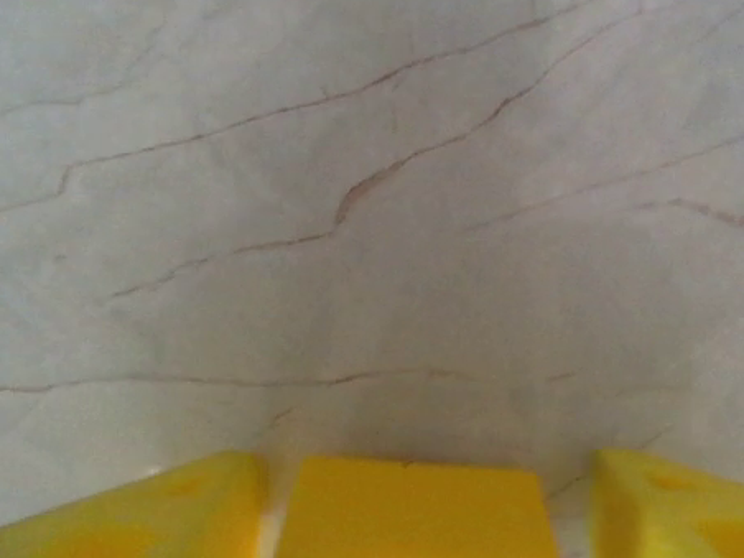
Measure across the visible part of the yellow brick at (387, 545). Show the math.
Actual size: about 3.1 cm
Edge pixels: (279, 545), (557, 545)
Apparent size = 557 - 279 = 278 px
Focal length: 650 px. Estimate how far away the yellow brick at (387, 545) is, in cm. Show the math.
Depth = focal length * actual size / apparent size = 650 * 3.1 / 278 = 7.2 cm
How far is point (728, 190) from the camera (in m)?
0.08
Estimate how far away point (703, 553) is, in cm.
6.2
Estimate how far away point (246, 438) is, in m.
0.09
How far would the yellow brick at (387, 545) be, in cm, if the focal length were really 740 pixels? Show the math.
Depth = focal length * actual size / apparent size = 740 * 3.1 / 278 = 8.3 cm
